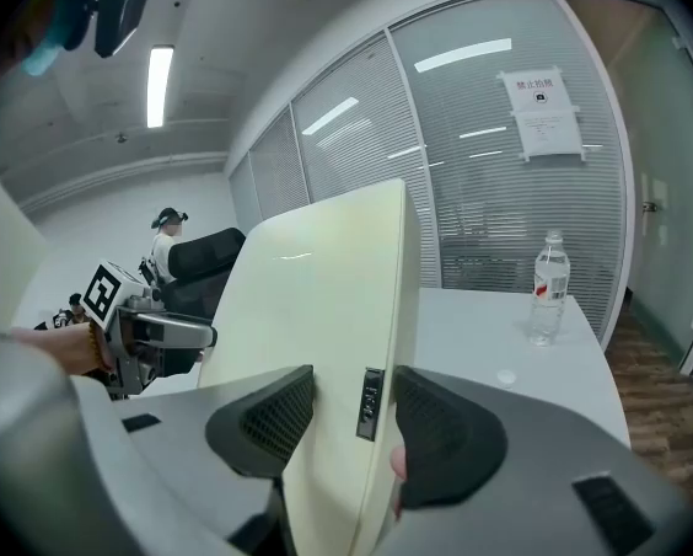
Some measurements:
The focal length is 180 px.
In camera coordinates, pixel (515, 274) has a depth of eighty centimetres.
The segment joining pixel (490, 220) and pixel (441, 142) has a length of fifty-one centimetres.
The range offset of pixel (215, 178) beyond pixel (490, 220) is two hundred eight centimetres.
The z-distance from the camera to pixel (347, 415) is eight centimetres.
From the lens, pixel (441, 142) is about eighty-two centimetres away.
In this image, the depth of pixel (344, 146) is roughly one hundred twenty-four centimetres.
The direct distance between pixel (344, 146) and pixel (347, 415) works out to one hundred fifty-seven centimetres.
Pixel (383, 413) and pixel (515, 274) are one hundred sixteen centimetres apart.
